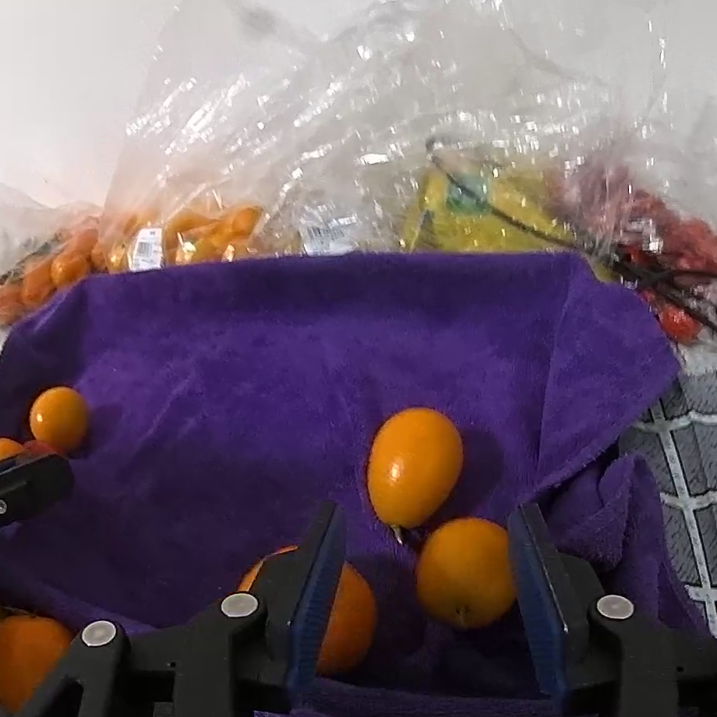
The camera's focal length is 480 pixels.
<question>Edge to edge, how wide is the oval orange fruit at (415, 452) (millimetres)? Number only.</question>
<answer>30</answer>
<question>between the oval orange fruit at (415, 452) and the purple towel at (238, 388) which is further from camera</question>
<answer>purple towel</answer>
